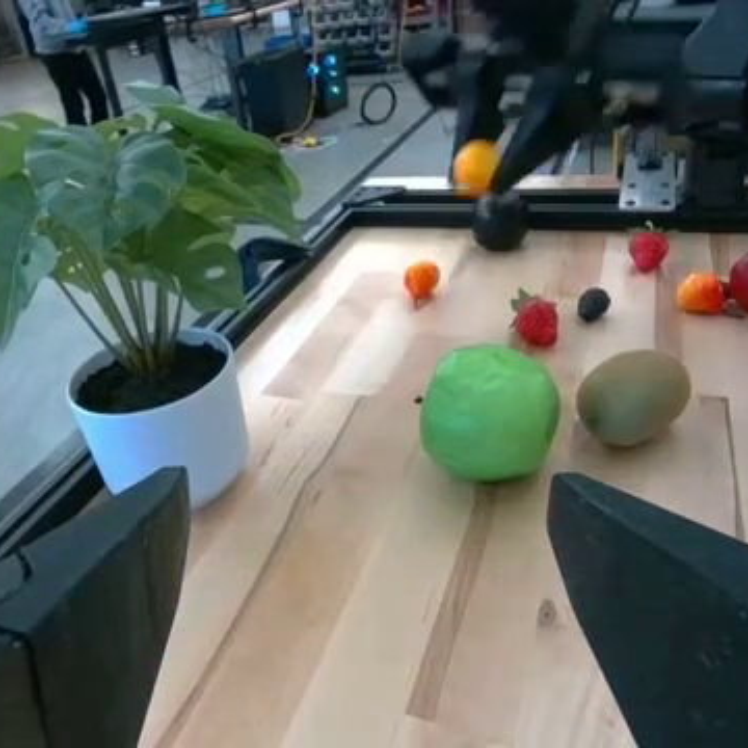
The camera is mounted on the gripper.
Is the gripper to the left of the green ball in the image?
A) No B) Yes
B)

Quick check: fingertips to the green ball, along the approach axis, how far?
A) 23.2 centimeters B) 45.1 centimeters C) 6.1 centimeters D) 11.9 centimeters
A)

